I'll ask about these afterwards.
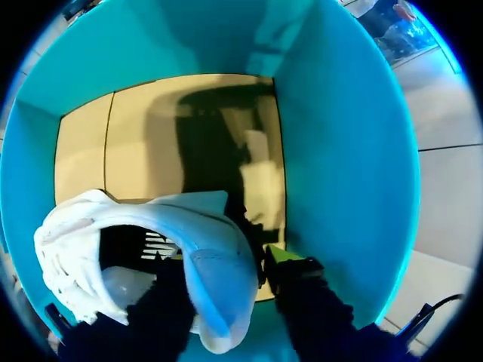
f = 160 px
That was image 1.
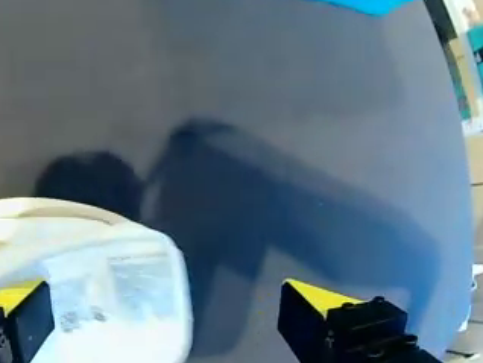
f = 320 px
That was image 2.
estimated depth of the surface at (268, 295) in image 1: 16 centimeters
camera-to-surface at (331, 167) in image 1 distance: 9 centimeters
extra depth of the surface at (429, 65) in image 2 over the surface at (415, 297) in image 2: 9 centimeters
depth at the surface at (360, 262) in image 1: 6 centimeters
